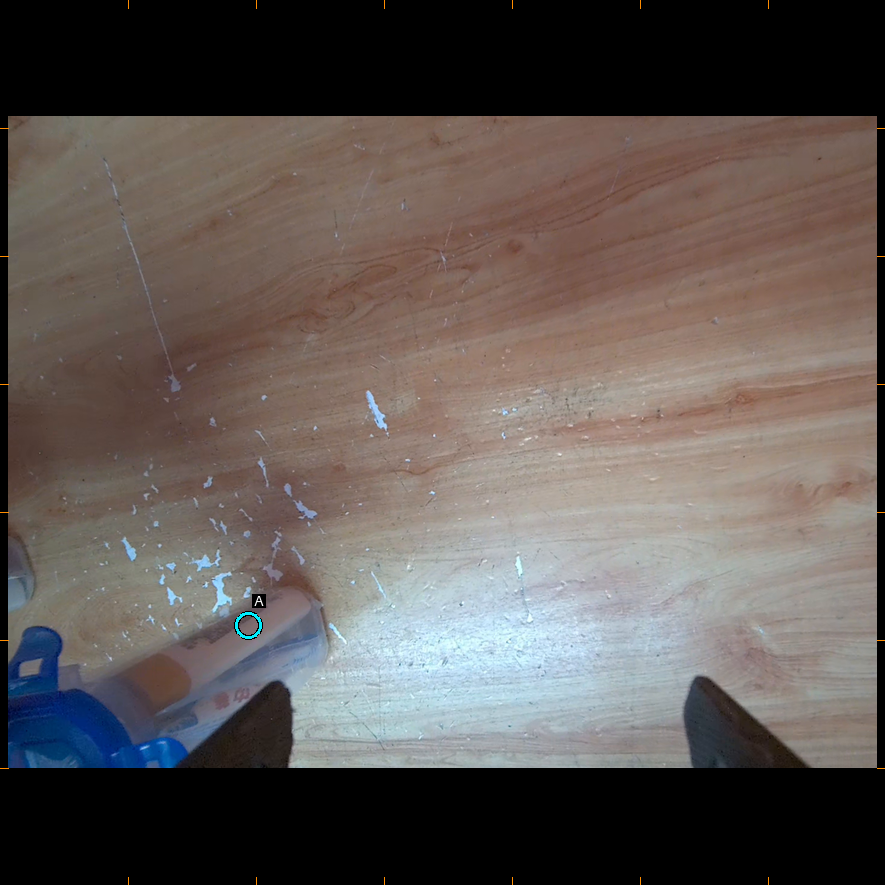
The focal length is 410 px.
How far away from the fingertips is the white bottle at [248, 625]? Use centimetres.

22.2

